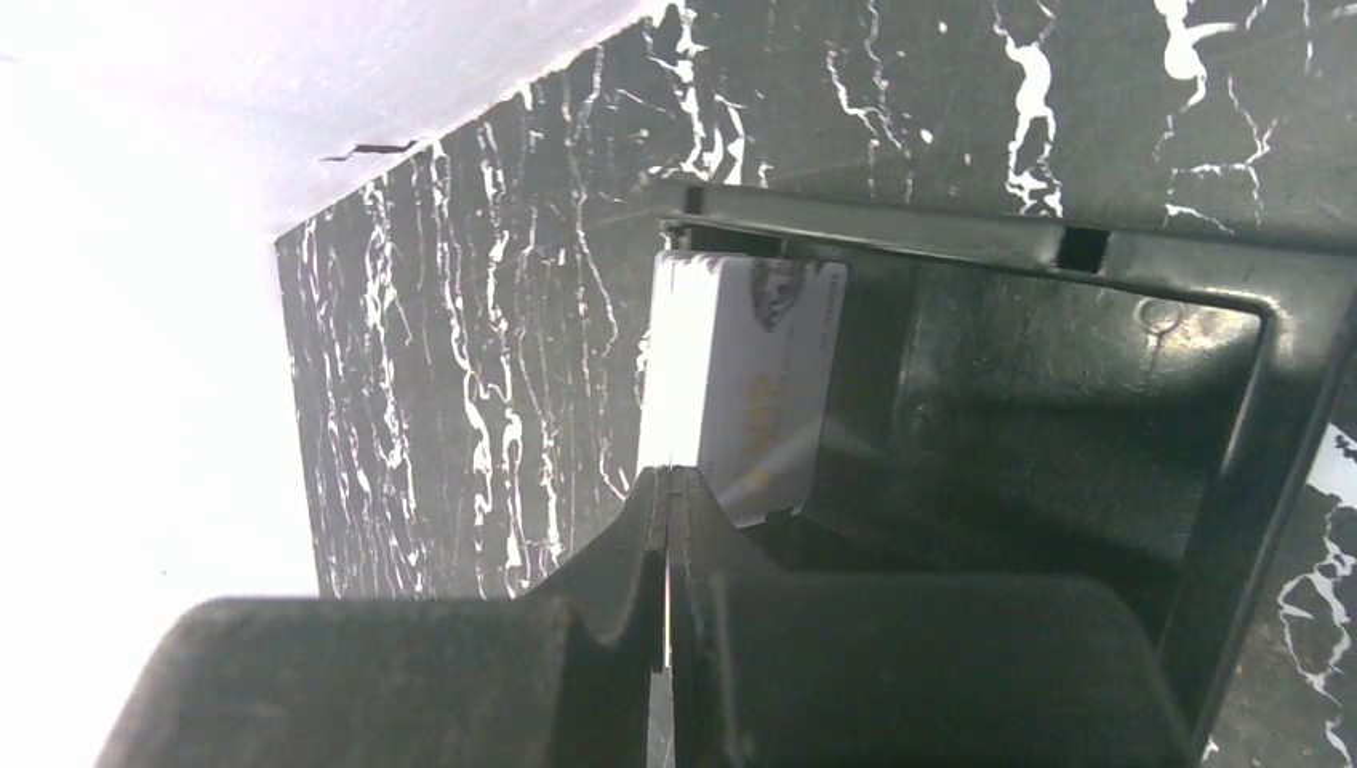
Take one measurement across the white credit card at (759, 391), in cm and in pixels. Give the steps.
Physical span ≈ 6.2 cm
Opposite edges: (645, 381), (824, 397)
Apparent span = √((824 − 645)² + (397 − 381)²) = 180 px
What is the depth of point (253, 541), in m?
0.736
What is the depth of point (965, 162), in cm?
20.0
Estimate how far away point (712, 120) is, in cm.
26.8
